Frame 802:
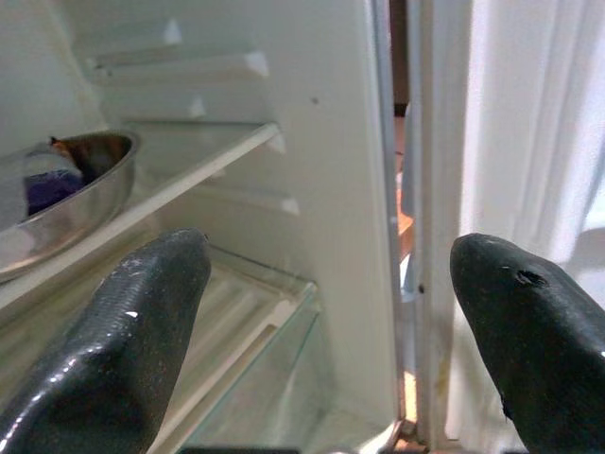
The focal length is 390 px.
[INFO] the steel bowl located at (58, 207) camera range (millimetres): 190
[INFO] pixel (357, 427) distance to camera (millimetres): 500
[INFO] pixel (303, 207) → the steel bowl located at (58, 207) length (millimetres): 204
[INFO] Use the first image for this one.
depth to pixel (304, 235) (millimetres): 374
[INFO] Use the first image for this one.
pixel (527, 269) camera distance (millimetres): 72
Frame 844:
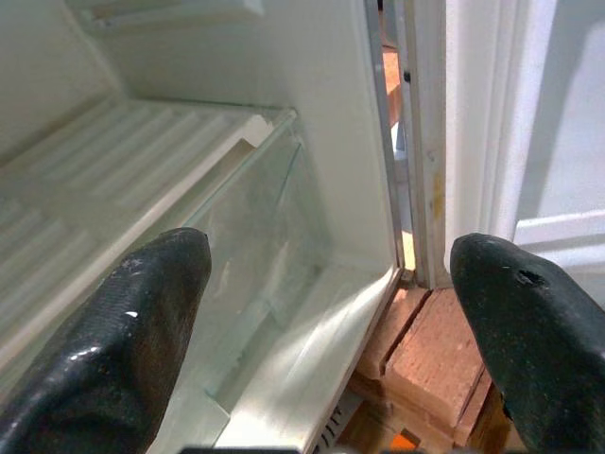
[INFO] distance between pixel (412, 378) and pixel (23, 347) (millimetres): 380
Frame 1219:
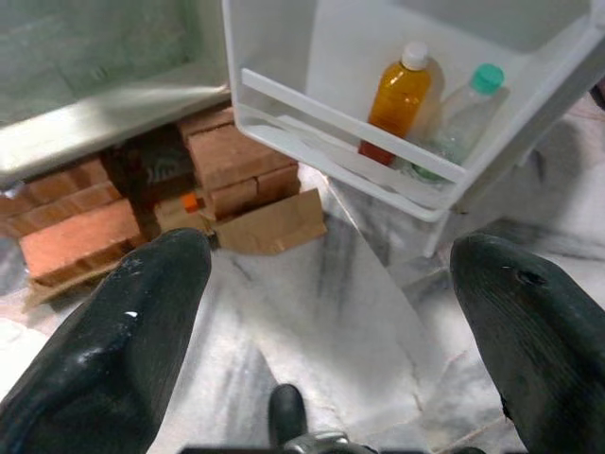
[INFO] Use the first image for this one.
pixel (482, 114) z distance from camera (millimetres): 212
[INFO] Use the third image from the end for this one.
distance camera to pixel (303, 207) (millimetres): 353
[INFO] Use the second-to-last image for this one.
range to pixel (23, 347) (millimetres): 225
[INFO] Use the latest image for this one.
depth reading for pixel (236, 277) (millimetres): 793
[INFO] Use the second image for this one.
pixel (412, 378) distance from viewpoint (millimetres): 444
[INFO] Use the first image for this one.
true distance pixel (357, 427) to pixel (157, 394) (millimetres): 499
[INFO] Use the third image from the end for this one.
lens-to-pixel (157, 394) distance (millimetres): 70
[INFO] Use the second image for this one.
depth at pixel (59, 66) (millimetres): 431
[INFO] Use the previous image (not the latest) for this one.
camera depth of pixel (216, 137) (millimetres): 336
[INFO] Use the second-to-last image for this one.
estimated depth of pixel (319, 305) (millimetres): 476
